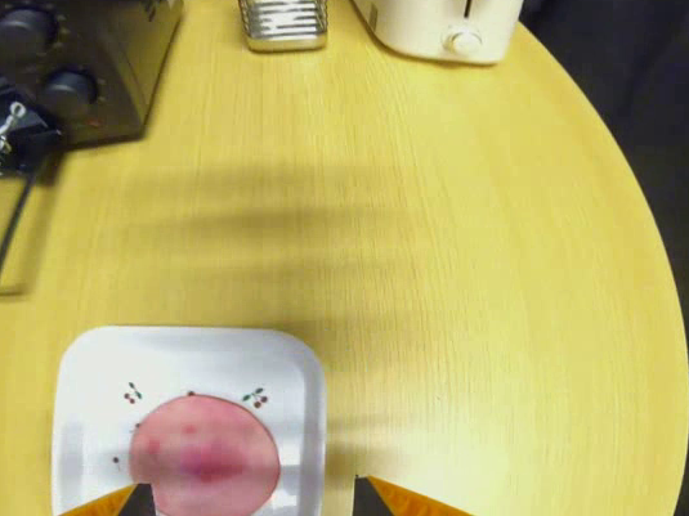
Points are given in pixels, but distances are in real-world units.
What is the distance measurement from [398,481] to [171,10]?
0.490 m

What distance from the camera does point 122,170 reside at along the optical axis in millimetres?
282

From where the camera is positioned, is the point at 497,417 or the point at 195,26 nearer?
the point at 497,417

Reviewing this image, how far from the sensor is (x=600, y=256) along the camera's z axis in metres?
0.290

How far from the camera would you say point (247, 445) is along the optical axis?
200mm

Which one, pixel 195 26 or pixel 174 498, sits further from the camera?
pixel 195 26

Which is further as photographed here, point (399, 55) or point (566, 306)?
point (399, 55)

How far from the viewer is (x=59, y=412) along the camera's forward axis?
0.191m

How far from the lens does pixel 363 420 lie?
22.3 cm

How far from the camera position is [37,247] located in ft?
0.817

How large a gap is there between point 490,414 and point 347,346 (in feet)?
0.335

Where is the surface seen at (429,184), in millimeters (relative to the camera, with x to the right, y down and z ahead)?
(62, -61, 296)

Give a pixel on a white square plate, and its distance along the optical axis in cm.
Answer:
(101, 377), 21.1 cm

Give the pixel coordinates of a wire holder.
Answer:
[282, 1]

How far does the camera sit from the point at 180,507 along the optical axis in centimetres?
17.8

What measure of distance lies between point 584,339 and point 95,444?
1.081 ft

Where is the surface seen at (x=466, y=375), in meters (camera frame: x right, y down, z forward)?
(0.077, 0.077, 0.240)

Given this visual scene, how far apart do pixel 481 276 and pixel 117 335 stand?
234 mm

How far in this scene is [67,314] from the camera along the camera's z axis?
0.756ft

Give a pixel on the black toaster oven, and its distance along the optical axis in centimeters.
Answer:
[37, 55], 17.7 centimeters
